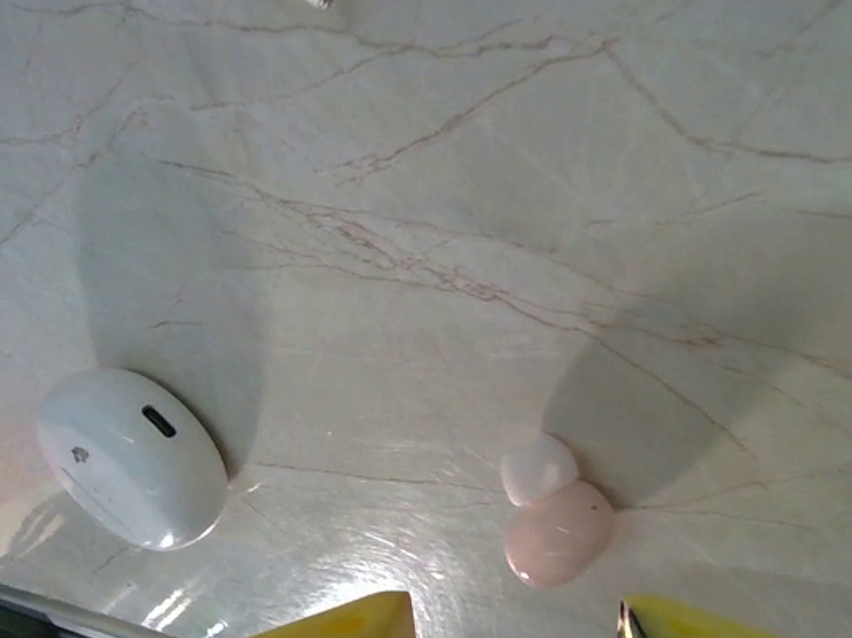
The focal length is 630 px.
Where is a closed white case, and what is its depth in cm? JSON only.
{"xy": [132, 455], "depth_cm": 14.0}
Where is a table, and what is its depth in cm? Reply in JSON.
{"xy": [774, 195], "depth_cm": 7.2}
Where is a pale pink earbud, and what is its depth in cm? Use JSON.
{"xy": [555, 523], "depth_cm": 10.5}
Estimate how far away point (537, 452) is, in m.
0.10
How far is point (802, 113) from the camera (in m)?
0.07
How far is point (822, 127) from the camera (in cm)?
6.6
